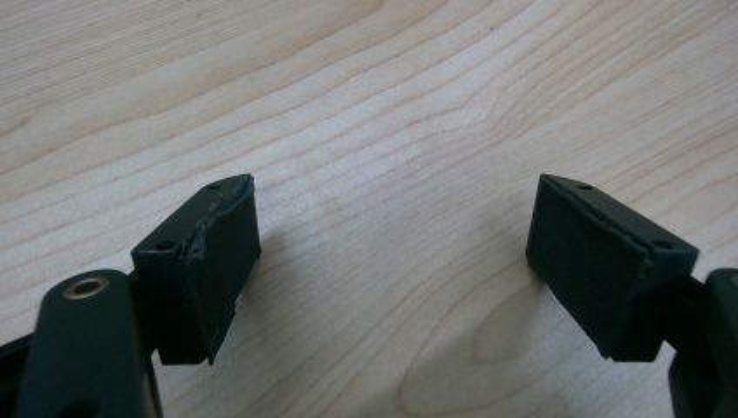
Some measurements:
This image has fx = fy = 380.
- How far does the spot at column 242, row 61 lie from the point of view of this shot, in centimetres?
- It's roughly 13.9 centimetres from the lens.
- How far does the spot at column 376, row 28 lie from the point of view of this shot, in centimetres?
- It's roughly 14.6 centimetres from the lens.
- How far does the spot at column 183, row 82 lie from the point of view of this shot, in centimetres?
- It's roughly 13.5 centimetres from the lens.
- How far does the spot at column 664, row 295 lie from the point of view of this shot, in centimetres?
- It's roughly 6.6 centimetres from the lens.
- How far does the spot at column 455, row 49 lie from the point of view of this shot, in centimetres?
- It's roughly 14.3 centimetres from the lens.
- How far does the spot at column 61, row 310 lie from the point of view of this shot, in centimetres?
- It's roughly 5.8 centimetres from the lens.
